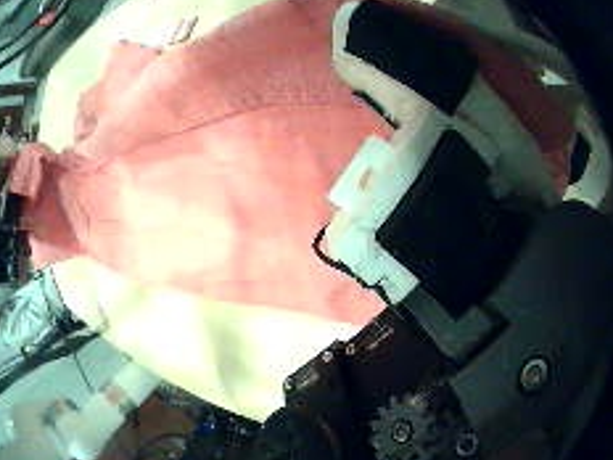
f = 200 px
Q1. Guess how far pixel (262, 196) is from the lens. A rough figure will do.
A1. Around 177 mm.

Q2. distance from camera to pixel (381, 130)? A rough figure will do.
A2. Around 154 mm.

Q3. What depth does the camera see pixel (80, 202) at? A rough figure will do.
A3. Around 204 mm.

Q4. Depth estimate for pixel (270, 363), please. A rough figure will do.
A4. Around 221 mm.

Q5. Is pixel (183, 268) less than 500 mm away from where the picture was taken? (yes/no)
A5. Yes.

